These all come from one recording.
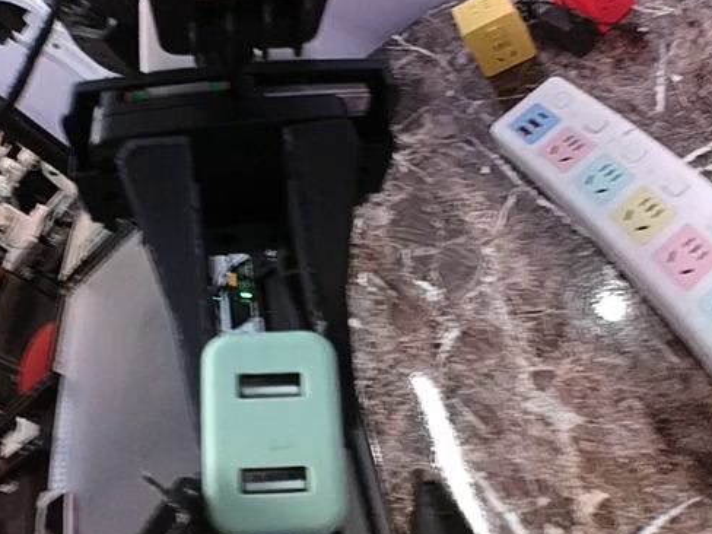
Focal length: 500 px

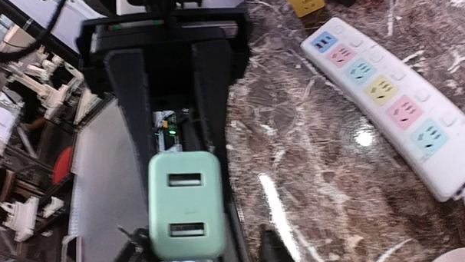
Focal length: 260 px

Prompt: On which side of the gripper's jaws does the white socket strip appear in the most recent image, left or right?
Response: right

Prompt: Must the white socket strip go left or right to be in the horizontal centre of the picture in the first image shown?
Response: left

